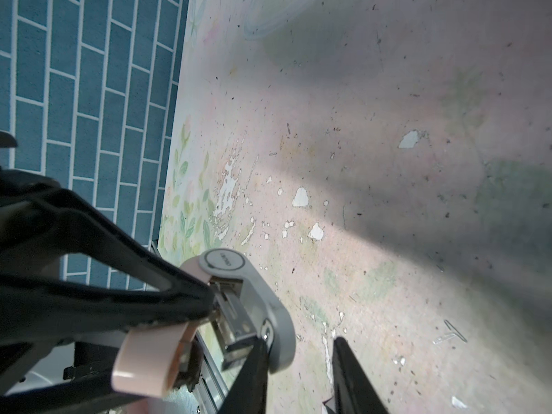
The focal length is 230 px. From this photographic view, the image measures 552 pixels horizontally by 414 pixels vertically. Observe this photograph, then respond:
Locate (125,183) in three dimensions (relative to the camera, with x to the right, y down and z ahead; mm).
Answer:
(-363, -53, 607)

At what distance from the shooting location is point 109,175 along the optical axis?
0.586m

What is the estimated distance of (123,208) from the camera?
619 millimetres

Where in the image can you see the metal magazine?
[234, 319]

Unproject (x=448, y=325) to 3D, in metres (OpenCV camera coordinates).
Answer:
(0.093, 0.059, 0.115)

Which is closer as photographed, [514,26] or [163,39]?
[514,26]

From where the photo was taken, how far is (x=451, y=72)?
0.408 ft

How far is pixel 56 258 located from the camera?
8.3cm

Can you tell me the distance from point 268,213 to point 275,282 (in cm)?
6.7

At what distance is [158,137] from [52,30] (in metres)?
0.230

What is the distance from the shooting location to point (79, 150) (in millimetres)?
547

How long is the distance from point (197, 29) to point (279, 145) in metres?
0.380

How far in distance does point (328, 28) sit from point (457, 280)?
0.206 meters

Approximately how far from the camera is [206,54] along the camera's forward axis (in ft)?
1.428

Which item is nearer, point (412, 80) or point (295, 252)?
point (412, 80)

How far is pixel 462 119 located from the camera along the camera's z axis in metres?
0.118

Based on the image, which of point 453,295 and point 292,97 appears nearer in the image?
point 453,295

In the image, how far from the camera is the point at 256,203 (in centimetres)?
27.1
